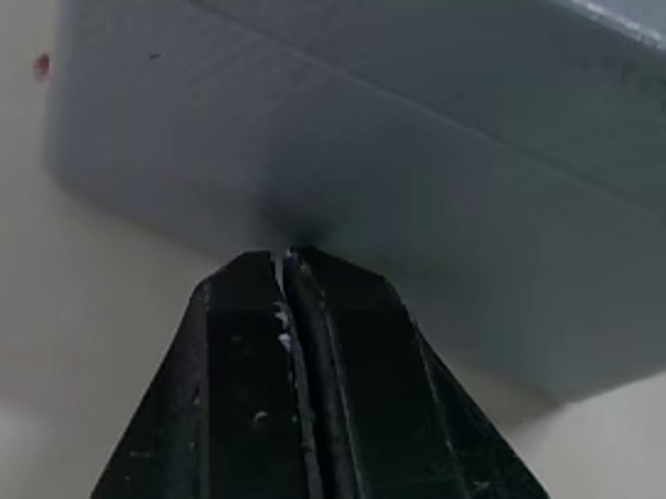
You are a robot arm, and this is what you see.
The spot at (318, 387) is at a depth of 0.074 meters.
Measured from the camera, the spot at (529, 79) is 0.068 meters away.
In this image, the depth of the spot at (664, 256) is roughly 0.080 meters.
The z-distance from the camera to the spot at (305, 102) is 0.075 meters.
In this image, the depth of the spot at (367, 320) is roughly 0.079 meters.
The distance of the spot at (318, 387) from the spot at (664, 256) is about 0.029 meters.
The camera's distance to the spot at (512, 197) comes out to 0.078 meters.
